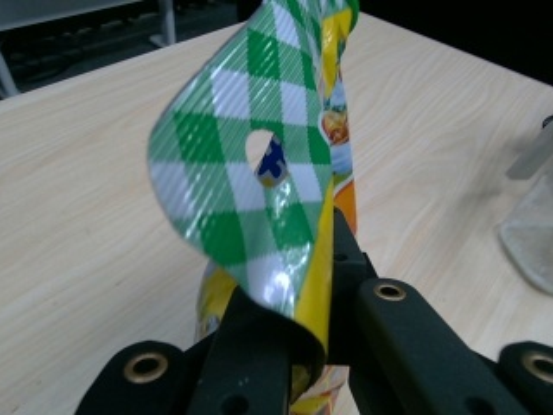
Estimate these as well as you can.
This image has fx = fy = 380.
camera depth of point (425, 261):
29 centimeters
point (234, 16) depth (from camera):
220 centimeters
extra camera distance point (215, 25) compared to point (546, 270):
183 centimeters
